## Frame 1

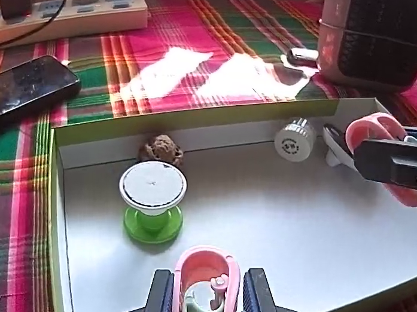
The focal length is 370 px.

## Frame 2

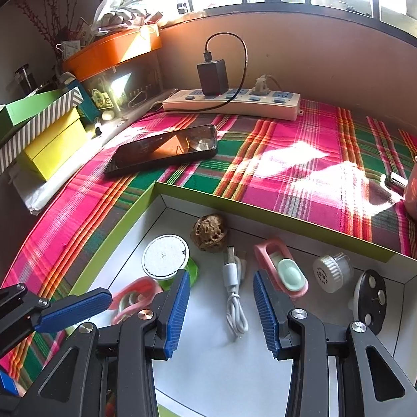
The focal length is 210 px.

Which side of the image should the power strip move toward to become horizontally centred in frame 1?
Right
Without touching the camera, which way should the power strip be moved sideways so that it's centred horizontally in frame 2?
Left
